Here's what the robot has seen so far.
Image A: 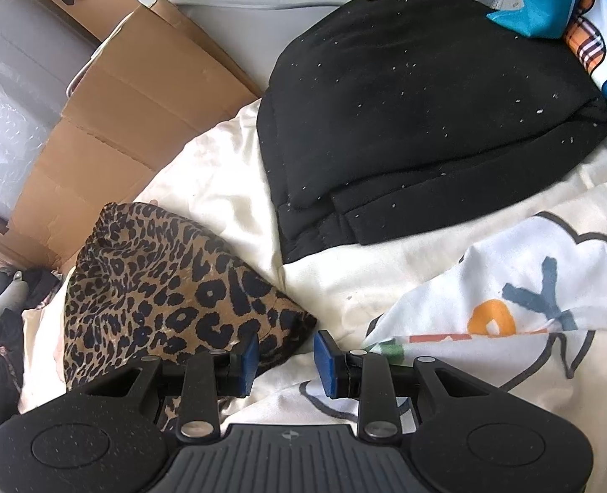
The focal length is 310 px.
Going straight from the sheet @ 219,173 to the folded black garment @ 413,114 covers 8.5 in.
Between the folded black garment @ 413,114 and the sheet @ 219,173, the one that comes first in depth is the folded black garment.
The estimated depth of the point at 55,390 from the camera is 13.7 in.
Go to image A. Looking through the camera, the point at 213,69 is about 13.5 in away.
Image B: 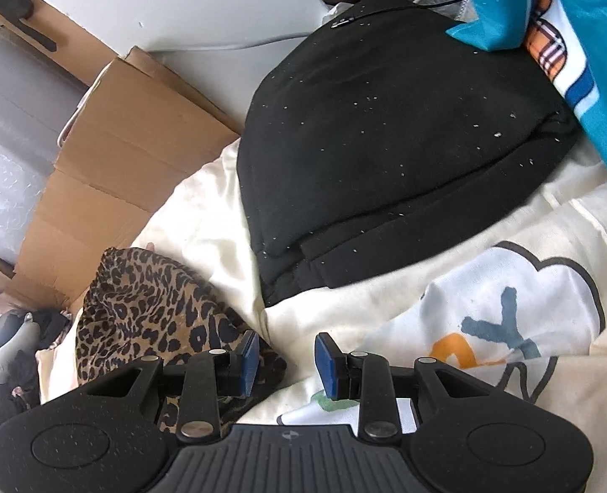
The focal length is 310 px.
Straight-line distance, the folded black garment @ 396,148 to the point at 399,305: 3.6 in.
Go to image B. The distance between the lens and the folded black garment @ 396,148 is 7.0 in.
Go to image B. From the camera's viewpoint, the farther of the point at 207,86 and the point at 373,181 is the point at 207,86.
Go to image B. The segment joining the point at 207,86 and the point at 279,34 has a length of 4.5 in.
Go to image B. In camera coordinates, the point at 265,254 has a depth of 8.7 in.
